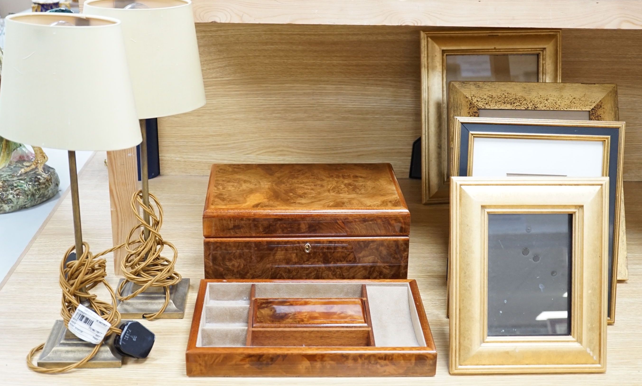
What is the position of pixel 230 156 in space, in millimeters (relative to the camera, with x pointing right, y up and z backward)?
(-217, 86, -1431)

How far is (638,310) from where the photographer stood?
0.96 m

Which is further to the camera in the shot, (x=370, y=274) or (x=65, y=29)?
(x=370, y=274)

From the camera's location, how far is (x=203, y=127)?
55.1 inches

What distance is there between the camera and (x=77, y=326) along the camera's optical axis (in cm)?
79

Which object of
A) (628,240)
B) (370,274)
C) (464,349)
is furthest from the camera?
(628,240)

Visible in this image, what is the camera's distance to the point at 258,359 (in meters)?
0.77

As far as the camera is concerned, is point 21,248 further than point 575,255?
Yes

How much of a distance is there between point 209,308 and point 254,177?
27cm

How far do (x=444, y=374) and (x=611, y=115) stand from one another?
566mm

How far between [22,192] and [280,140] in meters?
0.57

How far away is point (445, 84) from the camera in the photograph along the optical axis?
1.23 meters

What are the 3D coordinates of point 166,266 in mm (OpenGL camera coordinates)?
(-244, -115, -946)

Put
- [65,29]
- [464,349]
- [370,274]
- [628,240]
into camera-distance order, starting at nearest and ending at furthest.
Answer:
[65,29]
[464,349]
[370,274]
[628,240]

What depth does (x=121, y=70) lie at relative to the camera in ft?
2.24

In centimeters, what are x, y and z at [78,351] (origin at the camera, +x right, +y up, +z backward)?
(-32, -21, -80)

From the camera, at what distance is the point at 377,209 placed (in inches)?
37.5

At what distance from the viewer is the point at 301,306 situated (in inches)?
36.1

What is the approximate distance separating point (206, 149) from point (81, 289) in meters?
0.66

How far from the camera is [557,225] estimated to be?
2.77ft

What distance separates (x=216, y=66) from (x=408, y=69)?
1.41 feet

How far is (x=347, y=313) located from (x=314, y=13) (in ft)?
1.49

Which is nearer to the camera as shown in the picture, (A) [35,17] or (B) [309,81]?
(A) [35,17]
